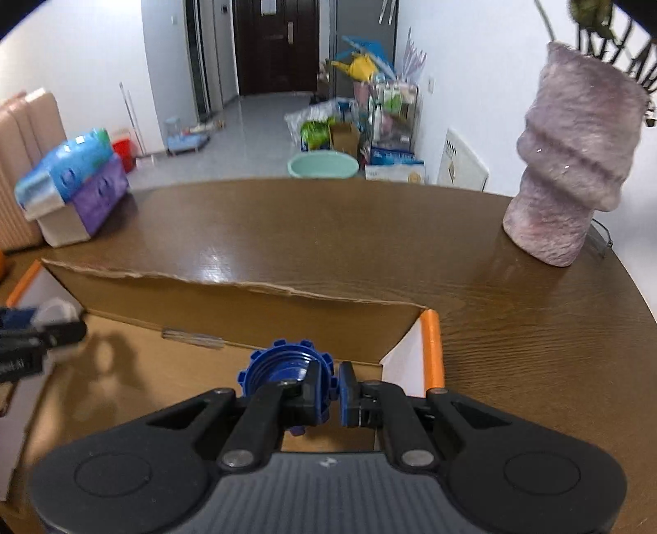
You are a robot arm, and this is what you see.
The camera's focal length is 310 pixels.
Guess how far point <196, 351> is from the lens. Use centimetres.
21.3 centimetres
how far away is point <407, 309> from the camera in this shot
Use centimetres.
16.2 centimetres
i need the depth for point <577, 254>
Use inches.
12.0 inches
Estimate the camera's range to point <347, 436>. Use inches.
7.0 inches
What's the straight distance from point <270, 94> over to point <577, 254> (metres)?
4.607 metres
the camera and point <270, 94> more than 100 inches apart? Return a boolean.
true
